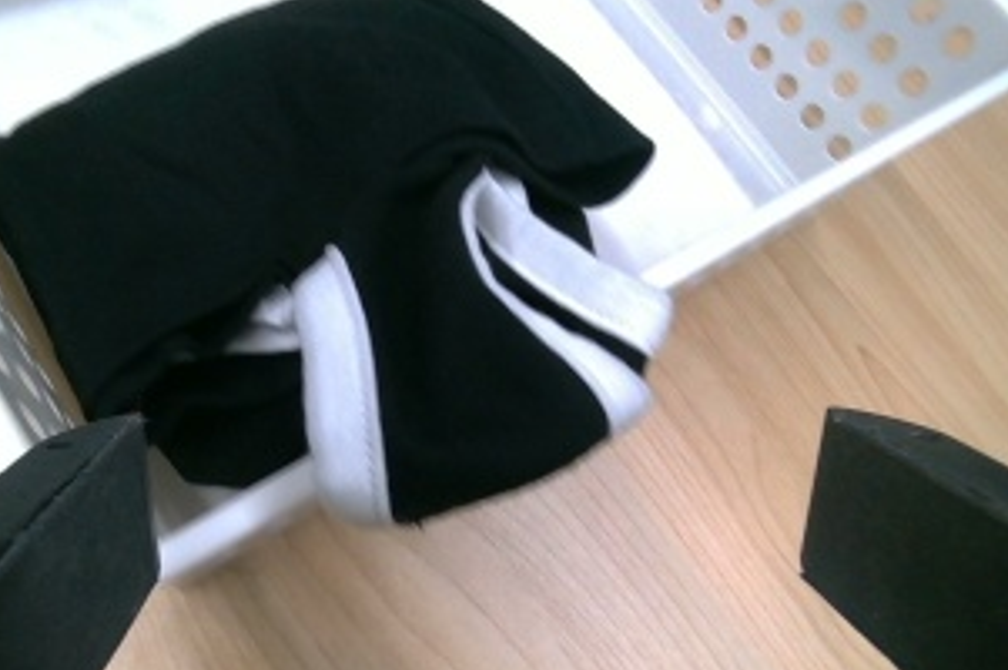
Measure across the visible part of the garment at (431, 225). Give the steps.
Actual size ≈ 15.2 cm
Edge pixels: (77, 395), (633, 129)
Apparent size = sqrt((633 - 77)^2 + (395 - 129)^2) = 616 px
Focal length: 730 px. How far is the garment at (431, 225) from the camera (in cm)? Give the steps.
Distance = focal length * actual size / apparent size = 730 * 15.2 / 616 = 18.0 cm
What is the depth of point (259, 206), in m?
0.172
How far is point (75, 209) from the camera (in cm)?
17.2
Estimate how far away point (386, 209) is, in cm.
14.8
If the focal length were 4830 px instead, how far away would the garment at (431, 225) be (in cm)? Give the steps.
Distance = focal length * actual size / apparent size = 4830 * 15.2 / 616 = 119.2 cm
